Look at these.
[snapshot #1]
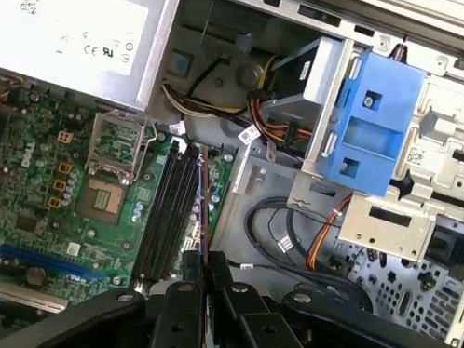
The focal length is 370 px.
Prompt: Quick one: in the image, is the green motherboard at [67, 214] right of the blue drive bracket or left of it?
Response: Left.

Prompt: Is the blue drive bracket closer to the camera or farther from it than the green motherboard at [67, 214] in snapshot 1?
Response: Closer.

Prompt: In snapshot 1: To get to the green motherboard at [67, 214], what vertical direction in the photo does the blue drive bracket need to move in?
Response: Down.

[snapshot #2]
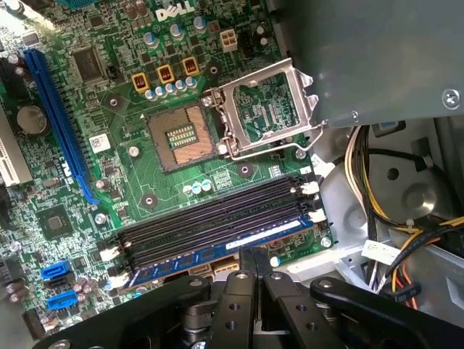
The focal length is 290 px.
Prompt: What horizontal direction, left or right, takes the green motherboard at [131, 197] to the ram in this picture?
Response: Right.

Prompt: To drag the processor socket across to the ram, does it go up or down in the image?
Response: Down.

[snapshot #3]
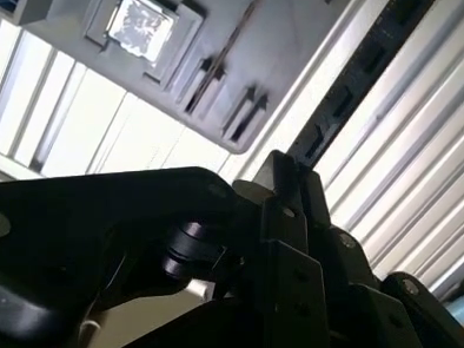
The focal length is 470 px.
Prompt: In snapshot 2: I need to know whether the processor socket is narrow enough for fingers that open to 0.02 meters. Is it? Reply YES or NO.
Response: NO.

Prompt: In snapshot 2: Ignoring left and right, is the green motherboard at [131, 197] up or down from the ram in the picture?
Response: Up.

